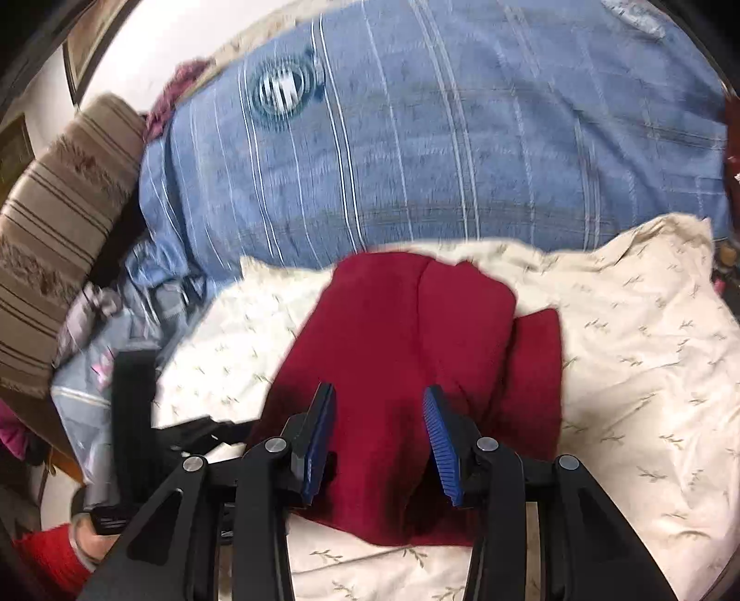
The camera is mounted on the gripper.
Which object has the greater depth, the surface at x=180, y=416 or the surface at x=232, y=153? Tell me briefly.
The surface at x=232, y=153 is the farther one.
Which object has the greater depth, the surface at x=493, y=160 or the surface at x=264, y=132? Tell me briefly.
The surface at x=264, y=132 is the farther one.
Which object has the greater depth, the surface at x=264, y=318 or the surface at x=304, y=524? Tell me briefly.
The surface at x=264, y=318 is the farther one.
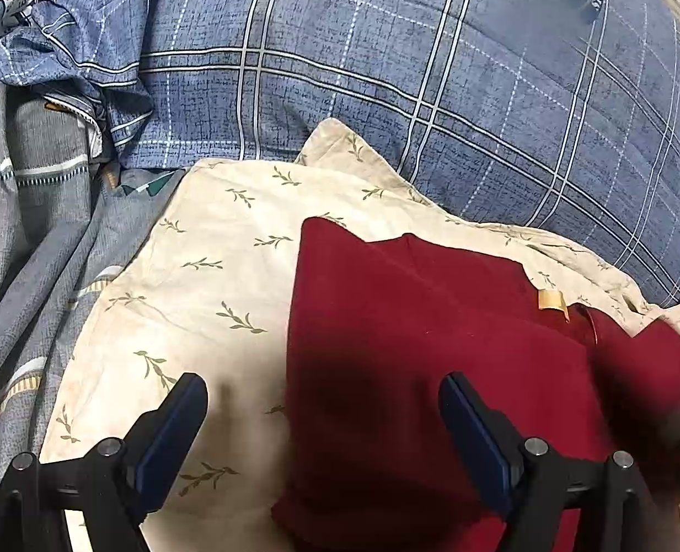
Which object has the greater depth, the surface at x=288, y=15 or the surface at x=305, y=280? Tell me briefly.
The surface at x=288, y=15 is the farther one.
Which object has the greater depth, the surface at x=310, y=246 or the surface at x=230, y=130? Tell me briefly.
The surface at x=230, y=130 is the farther one.
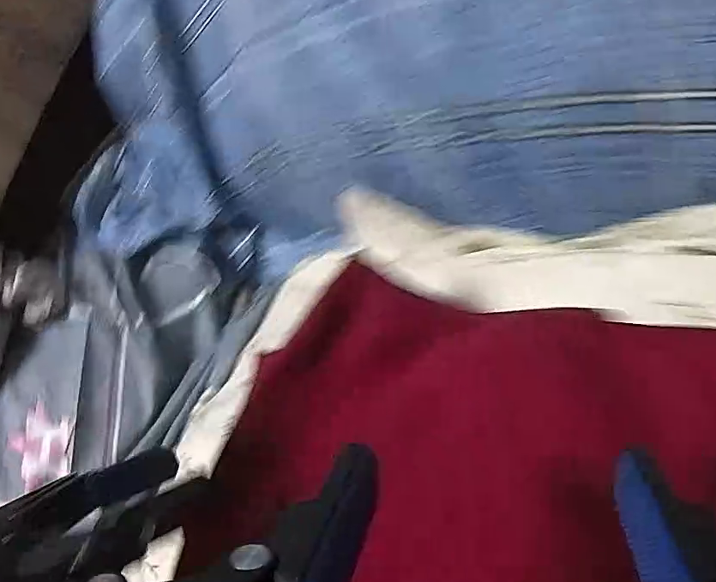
Which object has the greater depth, the surface at x=371, y=23 or the surface at x=598, y=417? Tell me briefly.
The surface at x=371, y=23 is the farther one.
Which object has the greater depth, the surface at x=372, y=37 or the surface at x=68, y=277? Tell me briefly.
The surface at x=68, y=277 is the farther one.
